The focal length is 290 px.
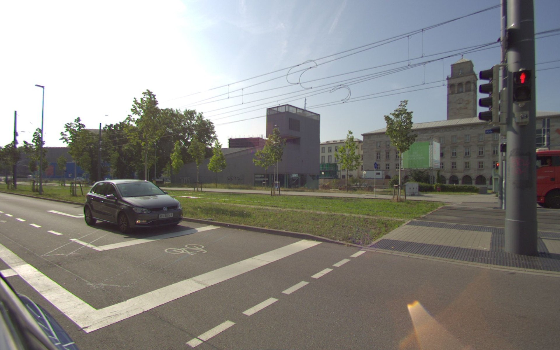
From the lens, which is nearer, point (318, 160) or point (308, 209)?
point (308, 209)

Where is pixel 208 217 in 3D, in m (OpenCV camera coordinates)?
(-2.28, 1.42, 9.87)

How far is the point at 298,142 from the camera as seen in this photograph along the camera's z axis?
49.4 meters

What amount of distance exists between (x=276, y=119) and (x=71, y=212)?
124 ft

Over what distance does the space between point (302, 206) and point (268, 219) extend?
15.0 ft

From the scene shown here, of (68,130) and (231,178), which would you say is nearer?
(68,130)

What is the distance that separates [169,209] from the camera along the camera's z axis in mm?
8189

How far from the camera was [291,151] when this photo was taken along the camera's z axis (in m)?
47.3

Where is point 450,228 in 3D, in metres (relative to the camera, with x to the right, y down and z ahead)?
(4.54, 1.38, 7.54)

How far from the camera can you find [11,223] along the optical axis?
33.2ft

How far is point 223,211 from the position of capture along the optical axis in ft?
36.7

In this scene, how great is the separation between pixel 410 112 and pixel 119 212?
1630 cm

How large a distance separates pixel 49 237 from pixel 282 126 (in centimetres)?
4130

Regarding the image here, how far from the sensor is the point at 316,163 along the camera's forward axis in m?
52.9

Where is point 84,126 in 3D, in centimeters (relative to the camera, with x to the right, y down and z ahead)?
(-1451, -350, 2203)

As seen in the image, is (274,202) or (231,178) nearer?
(274,202)

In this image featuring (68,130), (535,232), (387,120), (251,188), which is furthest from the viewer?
(251,188)

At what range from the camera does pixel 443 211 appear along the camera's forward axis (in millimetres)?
12593

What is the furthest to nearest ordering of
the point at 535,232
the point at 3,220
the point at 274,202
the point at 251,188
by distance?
1. the point at 251,188
2. the point at 274,202
3. the point at 3,220
4. the point at 535,232

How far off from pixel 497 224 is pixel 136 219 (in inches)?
403

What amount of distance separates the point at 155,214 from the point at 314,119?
46873 millimetres

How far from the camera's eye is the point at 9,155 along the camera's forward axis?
1321 inches

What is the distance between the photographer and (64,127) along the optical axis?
21659mm
